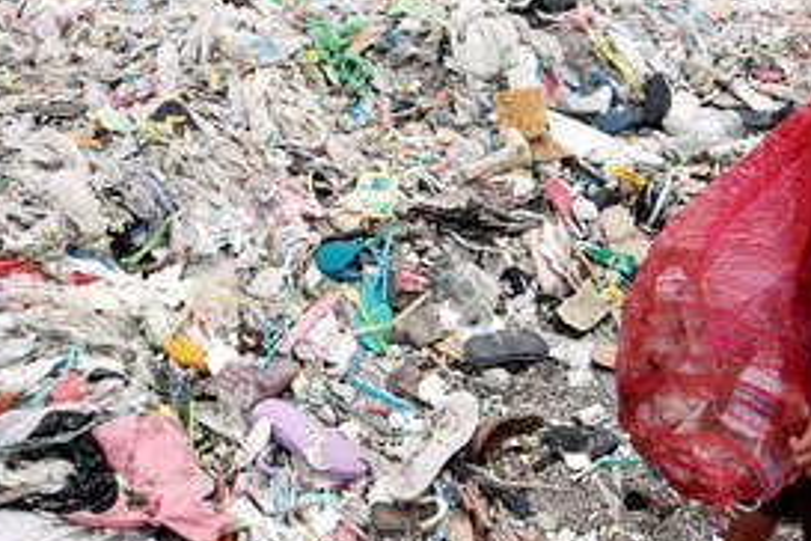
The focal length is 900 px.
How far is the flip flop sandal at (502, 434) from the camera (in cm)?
278.9
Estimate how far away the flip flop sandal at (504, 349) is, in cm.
317.2
